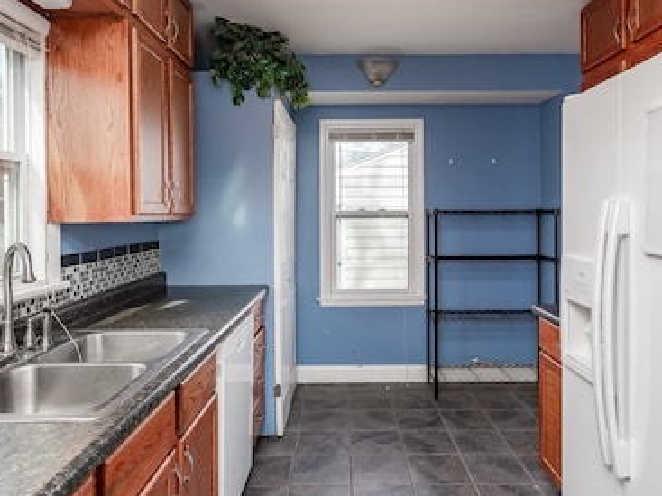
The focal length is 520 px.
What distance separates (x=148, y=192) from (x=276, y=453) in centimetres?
161

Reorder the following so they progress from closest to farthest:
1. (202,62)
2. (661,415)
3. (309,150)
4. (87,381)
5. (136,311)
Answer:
1. (661,415)
2. (87,381)
3. (136,311)
4. (202,62)
5. (309,150)

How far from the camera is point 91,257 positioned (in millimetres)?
2400

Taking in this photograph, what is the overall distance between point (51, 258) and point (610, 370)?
2008 millimetres

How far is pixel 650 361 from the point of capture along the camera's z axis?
4.00 feet

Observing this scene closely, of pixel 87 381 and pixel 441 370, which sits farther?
pixel 441 370

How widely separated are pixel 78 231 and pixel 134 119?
58cm

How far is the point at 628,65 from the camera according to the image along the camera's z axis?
2.32 m

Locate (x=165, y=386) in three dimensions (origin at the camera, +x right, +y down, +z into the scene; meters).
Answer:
(-0.44, 0.37, 1.40)

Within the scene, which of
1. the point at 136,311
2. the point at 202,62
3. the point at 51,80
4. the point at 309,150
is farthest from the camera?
the point at 309,150

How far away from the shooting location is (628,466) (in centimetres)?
131

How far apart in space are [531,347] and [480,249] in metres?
0.88

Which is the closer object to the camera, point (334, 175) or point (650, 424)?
point (650, 424)

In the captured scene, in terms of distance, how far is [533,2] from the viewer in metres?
2.67

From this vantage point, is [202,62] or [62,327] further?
[202,62]

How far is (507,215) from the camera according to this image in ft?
13.4

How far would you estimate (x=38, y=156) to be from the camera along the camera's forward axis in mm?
2049

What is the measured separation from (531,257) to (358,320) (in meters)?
1.44

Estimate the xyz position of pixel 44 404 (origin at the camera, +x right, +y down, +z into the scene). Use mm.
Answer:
(-875, 479, 1633)

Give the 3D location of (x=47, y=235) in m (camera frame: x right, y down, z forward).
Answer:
(-1.11, -0.05, 2.08)

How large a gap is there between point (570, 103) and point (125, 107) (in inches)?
64.8

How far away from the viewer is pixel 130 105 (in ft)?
6.81

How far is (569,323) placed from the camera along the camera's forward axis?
5.63 ft
